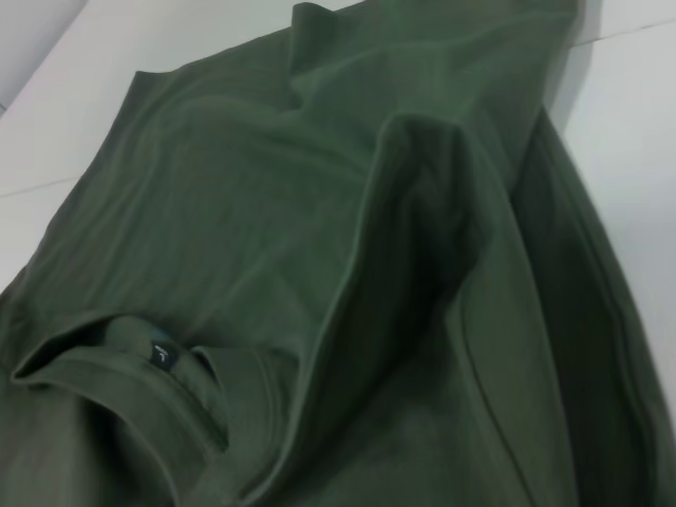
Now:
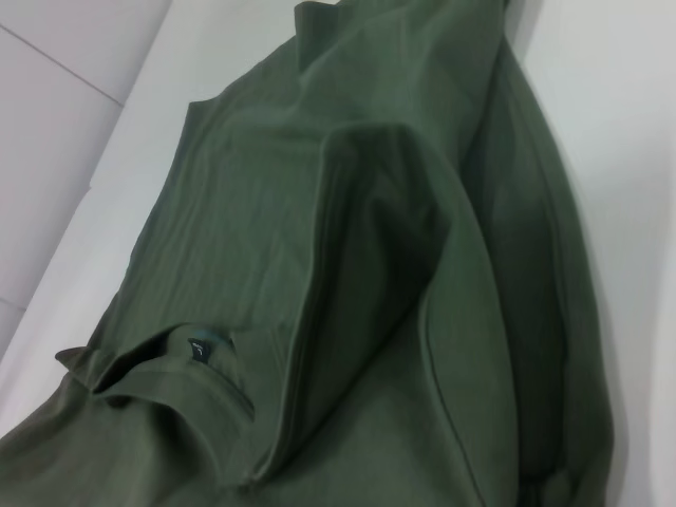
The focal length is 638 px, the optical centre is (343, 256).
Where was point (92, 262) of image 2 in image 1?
out of view
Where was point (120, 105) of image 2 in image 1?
[4, 104]
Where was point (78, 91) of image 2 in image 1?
out of view
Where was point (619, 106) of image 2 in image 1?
out of view
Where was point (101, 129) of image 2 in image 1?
out of view
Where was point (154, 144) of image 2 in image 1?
[29, 200]
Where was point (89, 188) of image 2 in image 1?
out of view
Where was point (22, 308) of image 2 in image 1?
out of view
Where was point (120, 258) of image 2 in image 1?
out of view
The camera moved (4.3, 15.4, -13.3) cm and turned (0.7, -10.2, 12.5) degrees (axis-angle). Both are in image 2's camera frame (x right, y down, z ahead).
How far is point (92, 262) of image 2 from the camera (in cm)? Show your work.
Same point in image 1: out of view, so can't triangulate
Depth ≈ 80.1 cm
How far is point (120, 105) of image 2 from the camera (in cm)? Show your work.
Same point in image 1: (4, 104)
Lens distortion: small
Corrected for the turn = (4, 104) rotated by (-0.7, 10.2, -12.5) degrees = (117, 183)
Shift in y = 183 - 105 = 78 px
Pixels from centre = 183 - 256 = -73 px
Depth = (focal length * move down - pixels from centre * move ahead) / shift = (638 * 15.4 - (-73) * (-13.3)) / 78 = (9825.2 - 970.9) / 78 = 8854.3 / 78 = 113.5 cm
